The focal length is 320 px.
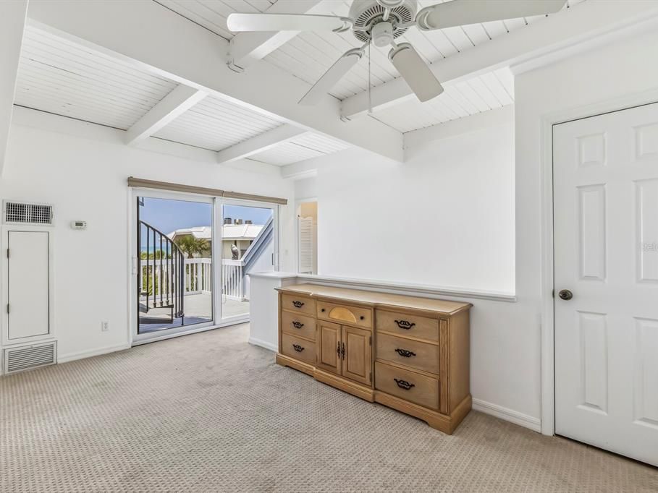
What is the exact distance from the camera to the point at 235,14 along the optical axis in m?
1.18

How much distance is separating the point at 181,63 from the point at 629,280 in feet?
9.83

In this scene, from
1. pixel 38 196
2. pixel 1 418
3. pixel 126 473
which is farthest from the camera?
pixel 38 196

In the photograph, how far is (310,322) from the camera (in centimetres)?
308

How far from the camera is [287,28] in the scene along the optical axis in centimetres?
134

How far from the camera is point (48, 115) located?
3.20m

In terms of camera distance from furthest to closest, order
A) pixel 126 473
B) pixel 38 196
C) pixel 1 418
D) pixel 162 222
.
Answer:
1. pixel 162 222
2. pixel 38 196
3. pixel 1 418
4. pixel 126 473

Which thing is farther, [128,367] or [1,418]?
[128,367]

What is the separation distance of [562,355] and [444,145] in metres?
2.64

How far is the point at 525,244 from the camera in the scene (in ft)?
7.50

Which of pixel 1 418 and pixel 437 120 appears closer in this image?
pixel 1 418

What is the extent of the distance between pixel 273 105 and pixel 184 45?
734 millimetres

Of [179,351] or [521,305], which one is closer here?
[521,305]

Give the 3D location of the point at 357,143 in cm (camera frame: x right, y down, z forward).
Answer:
(30, -111, 347)

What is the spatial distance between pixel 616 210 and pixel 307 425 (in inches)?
92.8

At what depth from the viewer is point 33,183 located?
10.4ft

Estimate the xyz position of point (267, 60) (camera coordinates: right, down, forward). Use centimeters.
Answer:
(-48, -143, 244)

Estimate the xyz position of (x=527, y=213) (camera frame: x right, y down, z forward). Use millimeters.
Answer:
(1354, -226, 2275)

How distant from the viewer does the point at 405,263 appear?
14.3 feet

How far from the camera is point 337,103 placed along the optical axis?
315 centimetres

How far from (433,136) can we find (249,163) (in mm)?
2807

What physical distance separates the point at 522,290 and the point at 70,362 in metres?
4.35

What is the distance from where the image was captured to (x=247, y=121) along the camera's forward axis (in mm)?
3551
